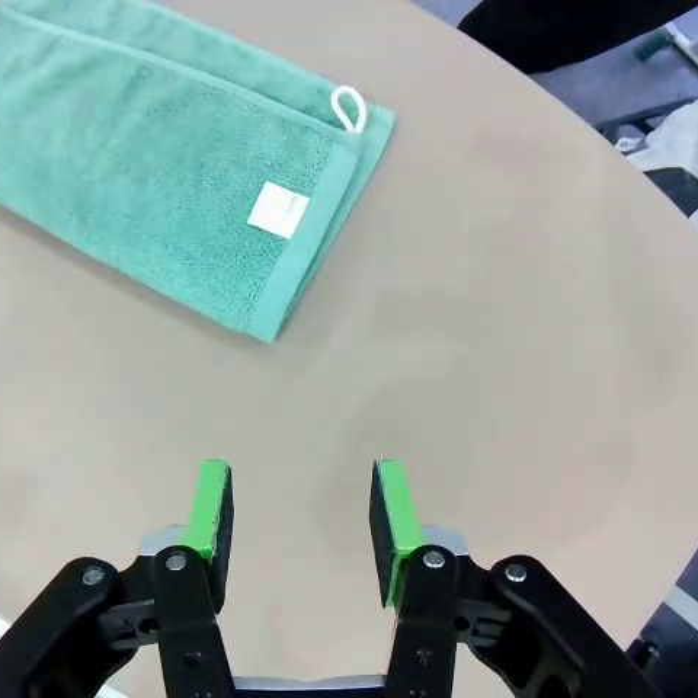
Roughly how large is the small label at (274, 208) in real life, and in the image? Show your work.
Real span ≈ 3.2 cm
Edge pixels: (256, 201), (300, 219)
Span in pixels = √((300 − 256)² + (219 − 201)²) = 48 px
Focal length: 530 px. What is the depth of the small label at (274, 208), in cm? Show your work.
Depth = focal length × real span / span in pixels = 530 × 3.2 / 48 = 35.3 cm
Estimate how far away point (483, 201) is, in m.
0.34
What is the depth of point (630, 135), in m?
1.03
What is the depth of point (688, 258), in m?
0.35
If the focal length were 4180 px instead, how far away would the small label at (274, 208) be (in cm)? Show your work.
Depth = focal length × real span / span in pixels = 4180 × 3.2 / 48 = 278.7 cm
